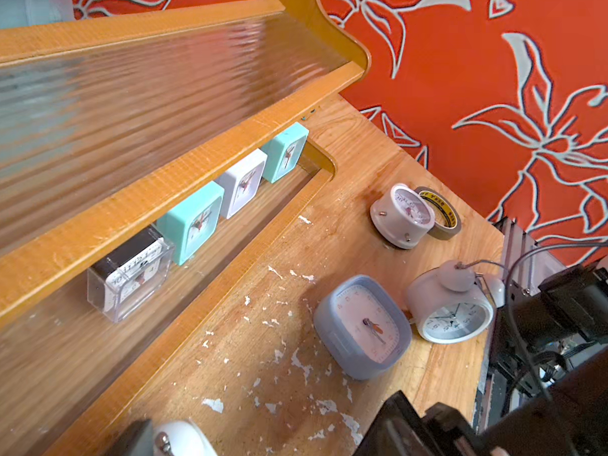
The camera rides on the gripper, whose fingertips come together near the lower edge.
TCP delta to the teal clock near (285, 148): 2.8 cm to the right, 0.1 cm up, 34.8 cm forward
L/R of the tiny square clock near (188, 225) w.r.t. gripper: Left
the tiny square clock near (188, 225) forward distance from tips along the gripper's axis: 19.8 cm
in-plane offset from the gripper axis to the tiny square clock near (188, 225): 6.2 cm to the left, 2.7 cm down
